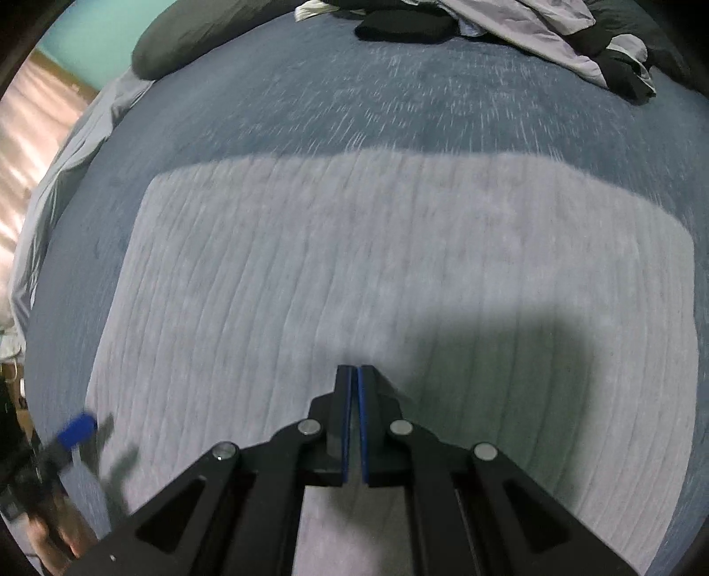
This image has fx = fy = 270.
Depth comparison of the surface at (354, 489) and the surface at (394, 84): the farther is the surface at (394, 84).
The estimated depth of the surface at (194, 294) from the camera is 15.6 centimetres.
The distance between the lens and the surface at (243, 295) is 14.5 centimetres.
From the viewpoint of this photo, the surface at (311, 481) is 6.6 centimetres away.
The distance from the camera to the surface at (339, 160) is 15.2 centimetres.
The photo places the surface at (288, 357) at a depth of 12.9 centimetres.
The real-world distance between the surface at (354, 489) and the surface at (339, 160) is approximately 18.1 centimetres.
